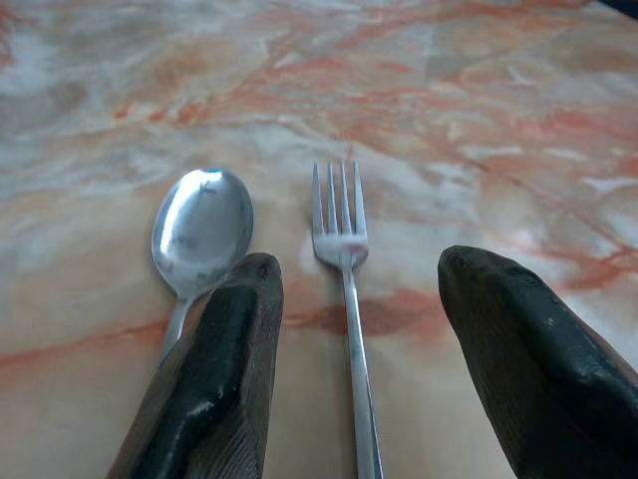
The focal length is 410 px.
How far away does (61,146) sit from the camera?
8.96 inches

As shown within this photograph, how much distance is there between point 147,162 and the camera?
21.7 cm

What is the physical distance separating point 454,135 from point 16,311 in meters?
0.23

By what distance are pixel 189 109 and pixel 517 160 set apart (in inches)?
7.85

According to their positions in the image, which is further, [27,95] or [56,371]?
[27,95]

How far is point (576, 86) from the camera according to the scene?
11.29 inches

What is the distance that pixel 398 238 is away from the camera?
176 millimetres

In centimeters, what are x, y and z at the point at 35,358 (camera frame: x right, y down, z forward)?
(-9.4, 4.2, 13.6)

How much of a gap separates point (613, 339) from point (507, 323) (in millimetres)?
105

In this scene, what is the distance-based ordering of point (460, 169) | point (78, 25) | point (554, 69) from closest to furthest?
point (460, 169) → point (554, 69) → point (78, 25)

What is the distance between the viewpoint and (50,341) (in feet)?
0.46

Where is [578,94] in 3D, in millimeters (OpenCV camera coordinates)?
(183, -97, 278)

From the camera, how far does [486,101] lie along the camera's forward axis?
0.27 m

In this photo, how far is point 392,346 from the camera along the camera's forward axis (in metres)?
0.14

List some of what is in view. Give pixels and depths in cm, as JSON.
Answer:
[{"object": "spoon", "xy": [199, 230], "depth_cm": 15.8}, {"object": "metal fork", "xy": [344, 240], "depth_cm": 17.4}]

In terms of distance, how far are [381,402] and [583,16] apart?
0.46 meters

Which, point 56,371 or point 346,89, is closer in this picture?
point 56,371

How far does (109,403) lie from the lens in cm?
12.5
